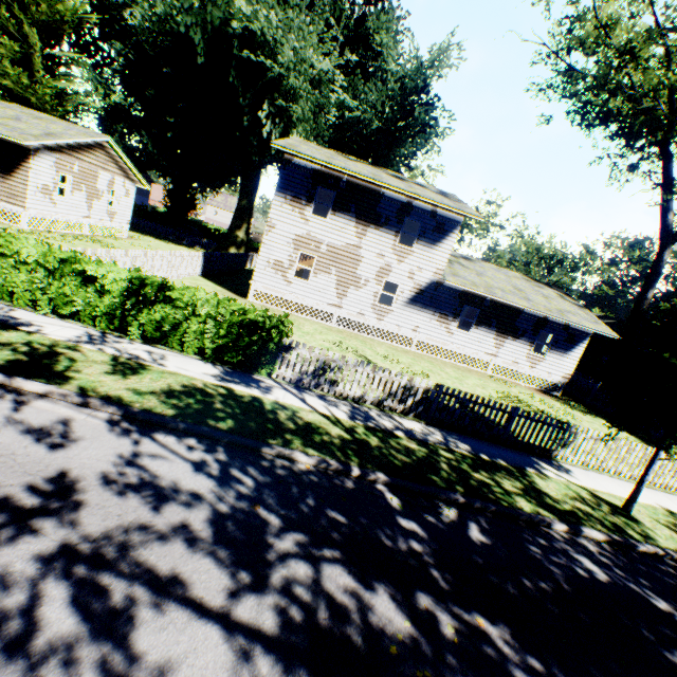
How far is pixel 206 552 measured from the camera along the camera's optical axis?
4133mm

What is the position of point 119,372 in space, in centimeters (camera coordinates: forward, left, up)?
(729, 473, -74)

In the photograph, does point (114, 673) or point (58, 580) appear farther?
point (58, 580)

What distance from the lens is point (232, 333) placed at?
940 cm

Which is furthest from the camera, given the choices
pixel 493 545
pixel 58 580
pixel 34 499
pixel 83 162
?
pixel 83 162

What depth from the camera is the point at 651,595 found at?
19.6 ft

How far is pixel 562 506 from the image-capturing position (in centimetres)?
780

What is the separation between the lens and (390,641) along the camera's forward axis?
381cm

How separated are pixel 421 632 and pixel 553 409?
16.7 m

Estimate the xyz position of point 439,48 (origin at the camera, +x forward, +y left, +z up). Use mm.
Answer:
(35375, -10557, 30345)

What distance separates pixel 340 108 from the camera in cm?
3419

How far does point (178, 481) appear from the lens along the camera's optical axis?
16.6ft

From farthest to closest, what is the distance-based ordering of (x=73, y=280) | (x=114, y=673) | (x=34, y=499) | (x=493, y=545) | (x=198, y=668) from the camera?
(x=73, y=280)
(x=493, y=545)
(x=34, y=499)
(x=198, y=668)
(x=114, y=673)

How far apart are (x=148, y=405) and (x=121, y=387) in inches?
32.5

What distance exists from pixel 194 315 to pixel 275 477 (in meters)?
5.46

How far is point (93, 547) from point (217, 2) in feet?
107

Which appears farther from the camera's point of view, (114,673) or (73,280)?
(73,280)

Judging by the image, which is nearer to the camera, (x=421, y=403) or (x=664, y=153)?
(x=421, y=403)

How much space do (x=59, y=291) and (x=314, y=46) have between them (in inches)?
1211

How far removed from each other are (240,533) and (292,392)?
15.5 ft

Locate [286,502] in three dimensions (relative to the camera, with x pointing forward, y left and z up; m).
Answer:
(5.34, 0.83, -2.60)

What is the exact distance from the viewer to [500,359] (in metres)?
20.7

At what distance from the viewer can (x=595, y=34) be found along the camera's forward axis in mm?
24375
